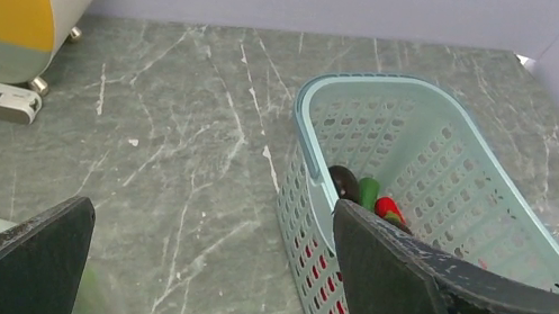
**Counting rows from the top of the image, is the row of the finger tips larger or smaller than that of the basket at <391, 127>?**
The row number is larger for the finger tips.

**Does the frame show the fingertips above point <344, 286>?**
Yes.

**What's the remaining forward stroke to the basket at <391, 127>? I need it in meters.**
Something like 0.284 m.

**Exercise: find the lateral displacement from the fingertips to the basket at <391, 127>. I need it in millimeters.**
That's 189 mm to the right.

